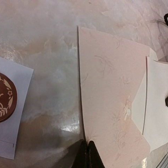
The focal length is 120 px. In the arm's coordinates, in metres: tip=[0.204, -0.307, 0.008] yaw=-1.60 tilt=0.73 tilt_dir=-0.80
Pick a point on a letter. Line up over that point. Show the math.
Letter: pixel (164, 105)
Where the gripper would land: (85, 144)
Offset right in the image ≈ 0.145 m
Offset up in the image ≈ 0.017 m
Image right, in the arm's axes = (cos(yaw), sin(yaw)) = (cos(-1.60), sin(-1.60)) = (-0.029, -1.000)
Image up, in the arm's axes = (-sin(yaw), cos(yaw)) = (1.000, -0.029)
Move = offset right * image right + offset up * image up = 0.145 * (-0.029, -1.000) + 0.017 * (1.000, -0.029) = (0.013, -0.145) m
New position = tip + move = (0.204, -0.307) + (0.013, -0.145) = (0.217, -0.452) m
Distance to move = sqrt(0.013^2 + (-0.145)^2) = 0.146 m
Lined up before the move (within 0.02 m)? 0.146 >= 0.02, so no
